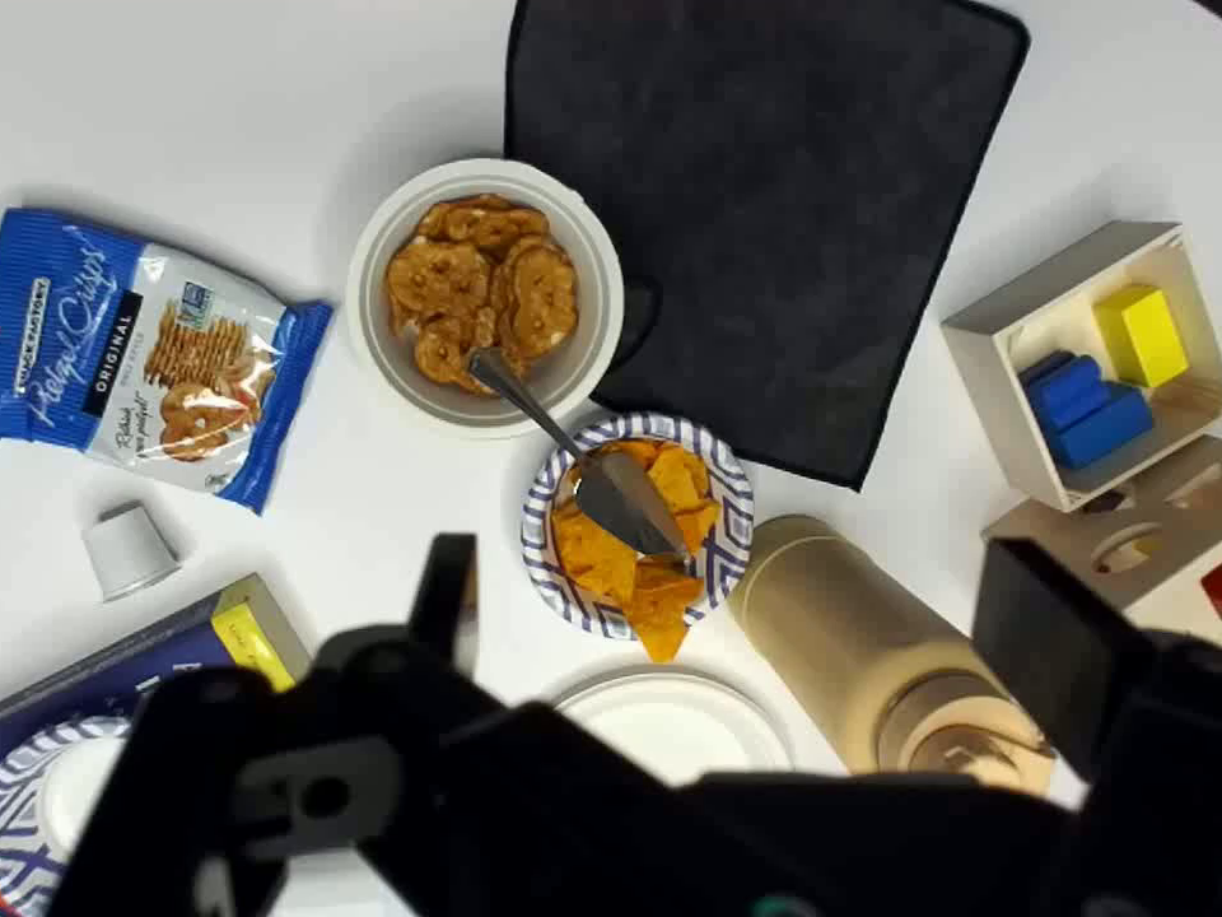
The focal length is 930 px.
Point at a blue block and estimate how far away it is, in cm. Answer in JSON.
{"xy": [1120, 418], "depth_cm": 61.2}
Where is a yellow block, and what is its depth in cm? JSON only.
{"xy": [1132, 313], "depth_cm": 59.8}
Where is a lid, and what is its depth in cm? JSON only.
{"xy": [662, 711], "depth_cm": 64.7}
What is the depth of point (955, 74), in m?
0.572
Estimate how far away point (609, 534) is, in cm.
59.2
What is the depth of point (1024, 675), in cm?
14.4
